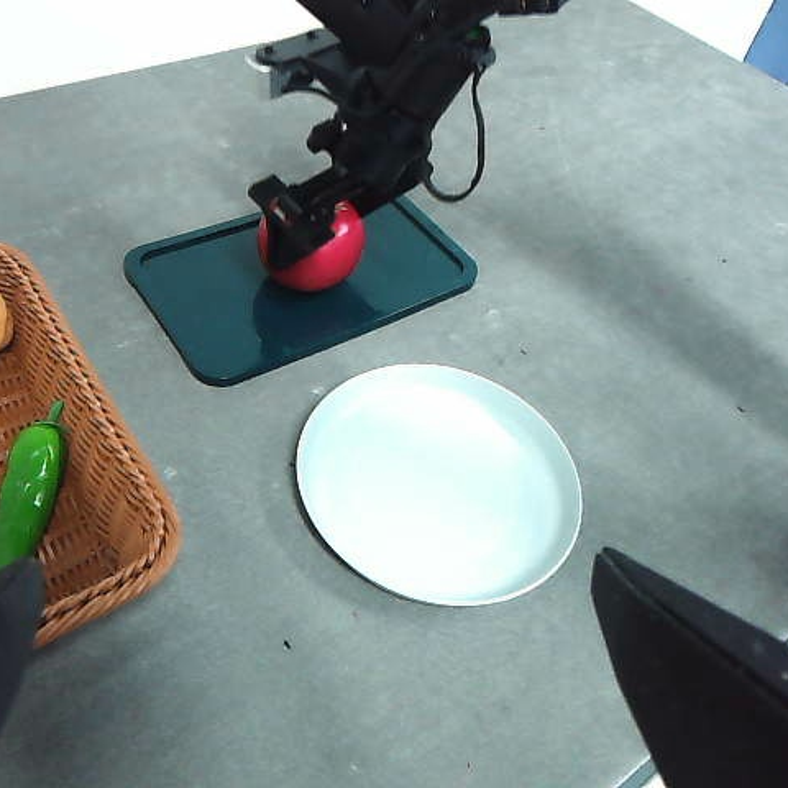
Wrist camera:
Query: Told to pick the object farther left in the photo, which should the robot choose: the tomato near (320,270) or the green pepper near (30,485)?
Result: the green pepper
Query: If a detector's box for the tomato near (320,270) landed squarely on the green pepper near (30,485), is the box displaced to the left or right of where it belongs?
Result: left
